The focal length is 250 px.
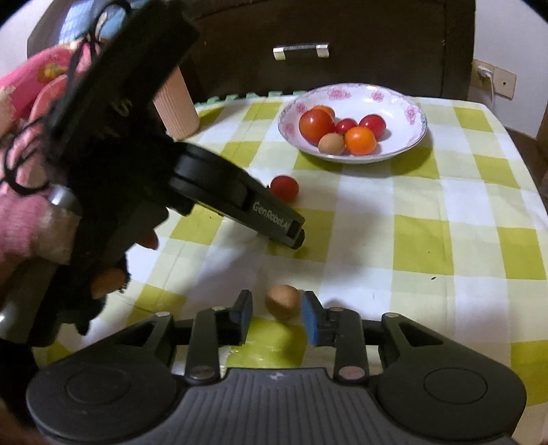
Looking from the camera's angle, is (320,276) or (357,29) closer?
(320,276)

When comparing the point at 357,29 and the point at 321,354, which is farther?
the point at 357,29

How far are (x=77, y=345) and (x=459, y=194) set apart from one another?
0.441 m

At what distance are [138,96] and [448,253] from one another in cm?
23.7

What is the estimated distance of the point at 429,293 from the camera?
17.2cm

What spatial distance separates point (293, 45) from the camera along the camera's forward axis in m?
0.326

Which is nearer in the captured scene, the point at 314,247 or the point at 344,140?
the point at 314,247

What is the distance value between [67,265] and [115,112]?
0.219ft

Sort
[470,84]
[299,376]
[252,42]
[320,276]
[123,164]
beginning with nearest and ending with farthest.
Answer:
[299,376] → [123,164] → [320,276] → [470,84] → [252,42]

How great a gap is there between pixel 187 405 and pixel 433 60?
451 mm

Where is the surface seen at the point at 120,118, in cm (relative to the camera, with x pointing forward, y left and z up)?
(7.2, 5.5, 4.3)

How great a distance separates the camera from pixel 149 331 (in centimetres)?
8.0

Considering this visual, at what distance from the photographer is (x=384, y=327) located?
8.4 cm

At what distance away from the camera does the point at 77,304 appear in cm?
9.5

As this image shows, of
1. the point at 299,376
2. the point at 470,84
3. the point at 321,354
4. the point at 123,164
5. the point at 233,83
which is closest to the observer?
the point at 299,376

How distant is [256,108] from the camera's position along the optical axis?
39.3 centimetres

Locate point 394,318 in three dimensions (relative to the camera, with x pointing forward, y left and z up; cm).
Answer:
(8.6, -4.5, -3.0)

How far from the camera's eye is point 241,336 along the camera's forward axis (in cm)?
9.8

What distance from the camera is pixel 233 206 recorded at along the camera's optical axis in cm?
10.1

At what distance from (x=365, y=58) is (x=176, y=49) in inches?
14.29

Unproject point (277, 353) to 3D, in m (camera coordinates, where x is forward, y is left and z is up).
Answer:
(0.175, -0.001, -0.084)

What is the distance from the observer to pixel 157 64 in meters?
0.069

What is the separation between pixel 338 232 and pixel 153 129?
17.7 cm
